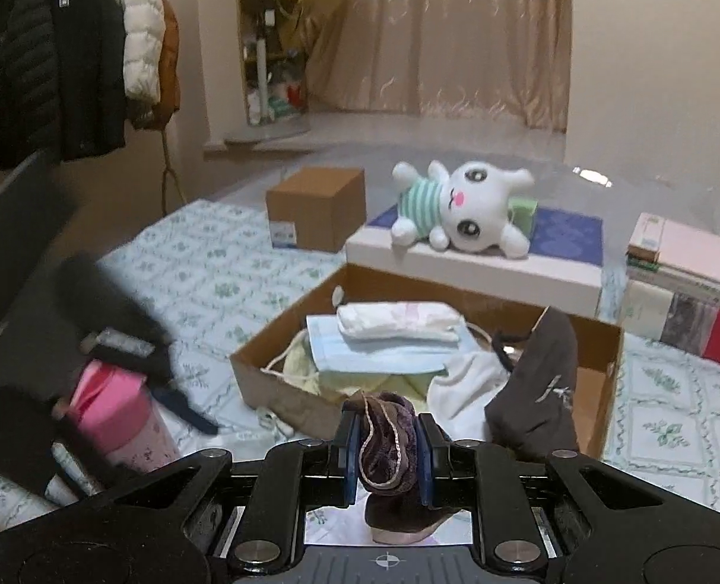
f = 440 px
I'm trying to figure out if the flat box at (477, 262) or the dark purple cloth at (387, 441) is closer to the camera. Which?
The dark purple cloth

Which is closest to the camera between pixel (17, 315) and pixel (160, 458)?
Pixel (17, 315)

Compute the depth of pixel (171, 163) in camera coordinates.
1.749 m

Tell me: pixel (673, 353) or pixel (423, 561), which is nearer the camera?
Pixel (423, 561)

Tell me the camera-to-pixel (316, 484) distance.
0.086 m

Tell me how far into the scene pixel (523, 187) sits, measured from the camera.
0.564 m

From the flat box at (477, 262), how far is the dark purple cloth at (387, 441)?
0.473 m

